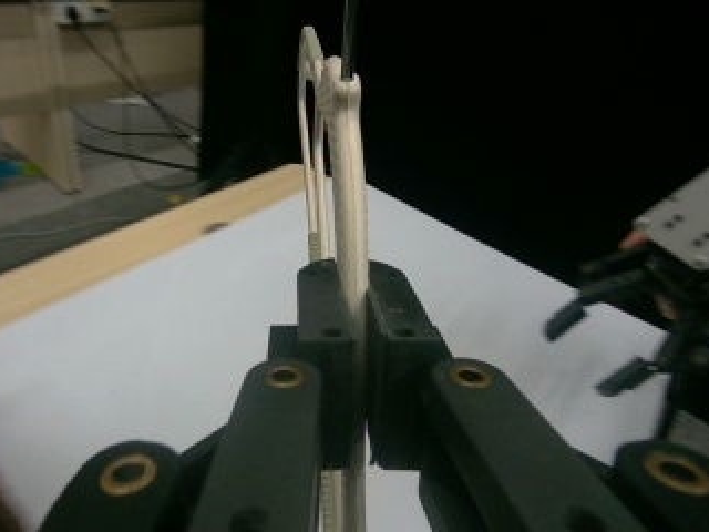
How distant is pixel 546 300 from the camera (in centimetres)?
61.6

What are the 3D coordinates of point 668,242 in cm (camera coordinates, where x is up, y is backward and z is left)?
(1.6, -35.7, -21.8)

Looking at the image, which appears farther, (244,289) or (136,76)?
(136,76)

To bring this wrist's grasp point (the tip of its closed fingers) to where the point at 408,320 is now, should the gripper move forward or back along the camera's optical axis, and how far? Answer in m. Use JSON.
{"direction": "back", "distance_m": 0.029}

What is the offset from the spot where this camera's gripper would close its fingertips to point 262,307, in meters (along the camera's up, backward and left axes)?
(-0.036, -0.389, 0.096)

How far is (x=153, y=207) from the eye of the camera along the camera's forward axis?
1.734 metres

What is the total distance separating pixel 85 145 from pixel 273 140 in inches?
39.81

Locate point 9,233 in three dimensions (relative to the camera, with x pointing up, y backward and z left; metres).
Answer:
(0.106, -1.465, 1.128)

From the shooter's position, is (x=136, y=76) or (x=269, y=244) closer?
(x=269, y=244)

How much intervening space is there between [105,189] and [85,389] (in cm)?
160.9

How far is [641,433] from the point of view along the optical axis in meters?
0.481

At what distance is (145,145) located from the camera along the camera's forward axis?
207.9 cm

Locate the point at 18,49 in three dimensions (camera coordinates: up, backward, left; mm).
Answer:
(636, -1312, 985)

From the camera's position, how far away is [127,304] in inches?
18.32

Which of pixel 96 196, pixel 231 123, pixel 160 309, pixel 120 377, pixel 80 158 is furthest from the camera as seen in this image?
pixel 80 158

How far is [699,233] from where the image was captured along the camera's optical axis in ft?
1.139

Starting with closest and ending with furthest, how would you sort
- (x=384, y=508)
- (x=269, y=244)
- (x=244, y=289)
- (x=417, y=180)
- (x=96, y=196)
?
(x=384, y=508) < (x=244, y=289) < (x=269, y=244) < (x=417, y=180) < (x=96, y=196)

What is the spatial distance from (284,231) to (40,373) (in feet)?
1.068

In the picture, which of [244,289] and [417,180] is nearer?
[244,289]

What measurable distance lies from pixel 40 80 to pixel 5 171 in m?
0.508

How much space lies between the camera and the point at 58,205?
5.348 feet

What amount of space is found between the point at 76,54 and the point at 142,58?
22.9 centimetres

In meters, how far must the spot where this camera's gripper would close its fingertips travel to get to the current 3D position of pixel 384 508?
0.304

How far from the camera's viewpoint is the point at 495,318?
0.570 meters

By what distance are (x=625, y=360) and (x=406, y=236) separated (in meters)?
0.291

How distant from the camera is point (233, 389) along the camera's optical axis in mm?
416

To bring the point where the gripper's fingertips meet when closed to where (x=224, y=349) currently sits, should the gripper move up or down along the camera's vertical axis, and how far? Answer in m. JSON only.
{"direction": "down", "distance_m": 0.071}
